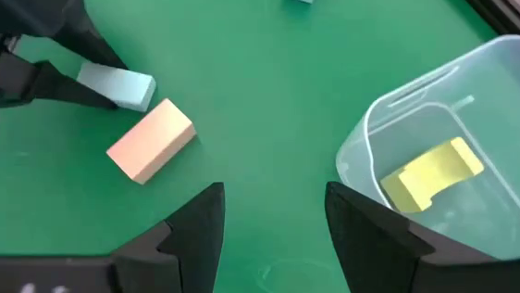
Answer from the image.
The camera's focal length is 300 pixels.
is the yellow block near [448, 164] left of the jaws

no

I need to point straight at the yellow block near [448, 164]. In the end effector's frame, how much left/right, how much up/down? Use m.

right: 0.140 m, down: 0.037 m

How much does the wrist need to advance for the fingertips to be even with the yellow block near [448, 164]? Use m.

0.104 m

